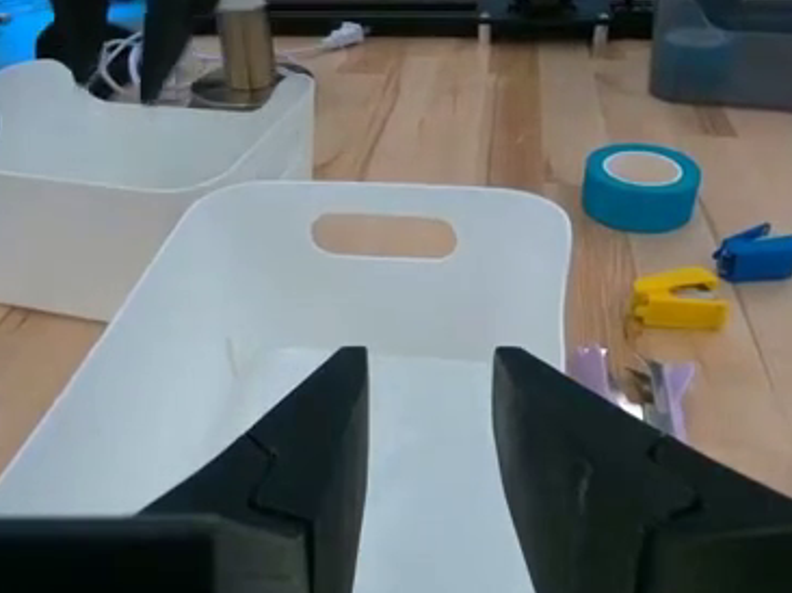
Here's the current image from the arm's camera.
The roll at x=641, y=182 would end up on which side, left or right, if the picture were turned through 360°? right
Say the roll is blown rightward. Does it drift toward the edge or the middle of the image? the edge
